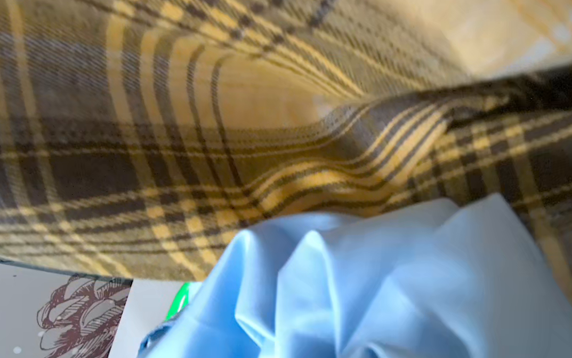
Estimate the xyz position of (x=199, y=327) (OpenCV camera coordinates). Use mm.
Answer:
(-26, 44, 110)

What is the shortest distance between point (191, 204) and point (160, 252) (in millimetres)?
20

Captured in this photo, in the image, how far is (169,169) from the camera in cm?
14.0

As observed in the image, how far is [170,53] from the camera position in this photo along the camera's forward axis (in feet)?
0.44

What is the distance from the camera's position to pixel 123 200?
0.424ft

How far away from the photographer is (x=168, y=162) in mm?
141

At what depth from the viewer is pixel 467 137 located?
132mm

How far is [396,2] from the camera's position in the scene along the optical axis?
89 millimetres

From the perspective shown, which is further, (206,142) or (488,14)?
(206,142)

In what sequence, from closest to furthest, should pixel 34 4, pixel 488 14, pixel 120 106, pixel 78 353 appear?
pixel 488 14 < pixel 34 4 < pixel 120 106 < pixel 78 353

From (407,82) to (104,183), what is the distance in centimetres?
10.5

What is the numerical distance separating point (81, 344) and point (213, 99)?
69.2cm

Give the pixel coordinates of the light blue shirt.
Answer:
(411, 323)

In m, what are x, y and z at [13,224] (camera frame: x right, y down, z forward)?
(-0.086, 0.014, 0.121)

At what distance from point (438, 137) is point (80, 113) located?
0.427 ft

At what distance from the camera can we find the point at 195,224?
0.14m

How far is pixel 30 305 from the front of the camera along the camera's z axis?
0.62 m

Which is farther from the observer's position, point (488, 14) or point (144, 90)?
point (144, 90)
